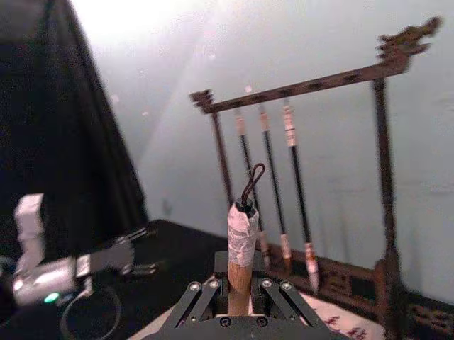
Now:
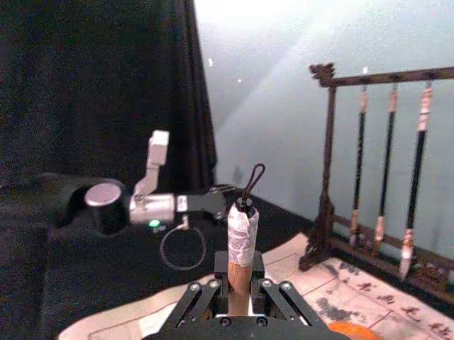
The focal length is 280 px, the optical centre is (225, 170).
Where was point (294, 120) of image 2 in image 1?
[201, 145]
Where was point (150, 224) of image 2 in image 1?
[46, 299]
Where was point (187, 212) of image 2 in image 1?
[90, 274]
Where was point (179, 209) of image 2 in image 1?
[79, 273]
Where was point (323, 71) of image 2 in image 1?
[202, 98]
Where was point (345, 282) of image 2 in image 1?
hidden
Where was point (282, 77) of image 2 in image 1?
[182, 105]
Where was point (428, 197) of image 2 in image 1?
[329, 200]
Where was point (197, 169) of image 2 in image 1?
[125, 210]
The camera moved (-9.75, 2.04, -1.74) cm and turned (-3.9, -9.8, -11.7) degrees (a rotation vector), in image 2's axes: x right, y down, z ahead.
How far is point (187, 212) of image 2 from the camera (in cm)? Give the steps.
Same point in image 1: (90, 274)
Lens distortion: small
Corrected for the turn = (90, 274) rotated by (3.9, 9.8, 11.7) degrees = (132, 225)
Parallax in x = 132 - 187 = -55 px
Pixels from centre = 132 - 225 = -93 px
Depth = (focal length × move right - pixels from centre × move ahead) / parallax = (280 × (-9.75) - (-93) × (-1.74)) / (-55) = (-2730 - 161.82) / (-55) = -2891.82 / (-55) = 52.6 cm
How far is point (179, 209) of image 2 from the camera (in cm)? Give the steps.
Same point in image 1: (79, 273)
Lens distortion: small
Corrected for the turn = (79, 273) rotated by (3.9, 9.8, 11.7) degrees = (123, 221)
Parallax in x = 123 - 179 = -56 px
Pixels from centre = 123 - 225 = -102 px
Depth = (focal length × move right - pixels from centre × move ahead) / parallax = (280 × (-9.75) - (-102) × (-1.74)) / (-56) = (-2730 - 177.48) / (-56) = -2907.48 / (-56) = 51.9 cm
